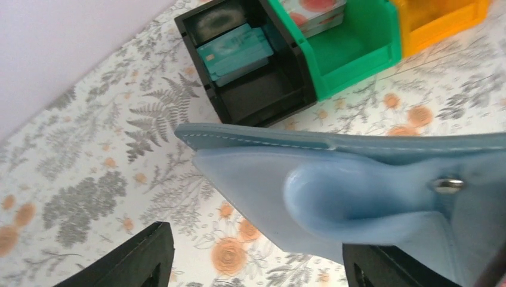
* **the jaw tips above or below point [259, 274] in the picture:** above
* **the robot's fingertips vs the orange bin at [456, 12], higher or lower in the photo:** lower
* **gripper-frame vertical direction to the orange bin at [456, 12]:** up
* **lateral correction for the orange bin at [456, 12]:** right
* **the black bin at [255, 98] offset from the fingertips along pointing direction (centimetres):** 29.5
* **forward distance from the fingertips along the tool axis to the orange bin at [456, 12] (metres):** 0.290
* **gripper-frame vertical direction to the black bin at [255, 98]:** down
